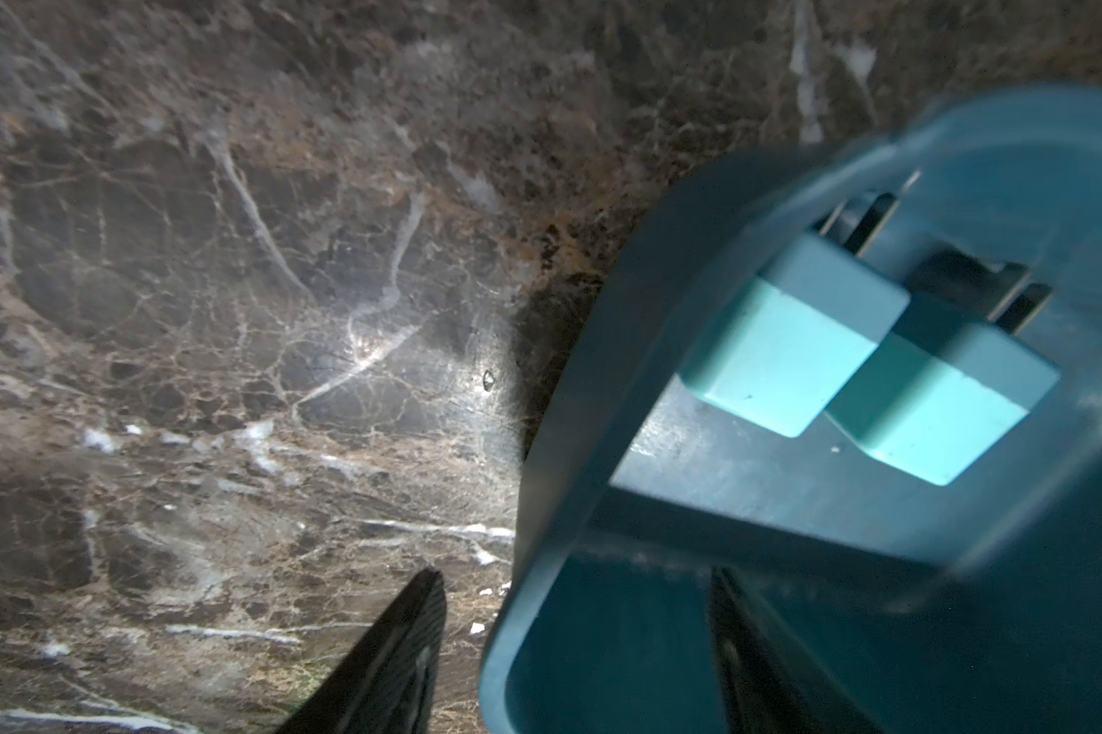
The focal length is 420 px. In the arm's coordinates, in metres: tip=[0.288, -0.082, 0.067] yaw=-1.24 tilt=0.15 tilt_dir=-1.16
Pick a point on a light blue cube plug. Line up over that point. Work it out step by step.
Light blue cube plug: at (787, 344)
Going straight down, the gripper lands at: (550, 441)
Gap right in the image ~ 0.055 m
Gap up in the image ~ 0.043 m
Image right, in the arm's axes = (cos(yaw), sin(yaw)) = (cos(-1.24), sin(-1.24)) = (0.325, -0.946)
Image up, in the arm's axes = (-sin(yaw), cos(yaw)) = (0.946, 0.325)
Move = gap right * image right + gap up * image up = 0.055 * (0.325, -0.946) + 0.043 * (0.946, 0.325) = (0.059, -0.038) m
Target = tip + move = (0.288, -0.082) + (0.059, -0.038) = (0.347, -0.120) m
Length of the move = sqrt(0.059**2 + (-0.038)**2) = 0.070 m
Lined up already (within 0.02 m)? 0.070 >= 0.02, so no
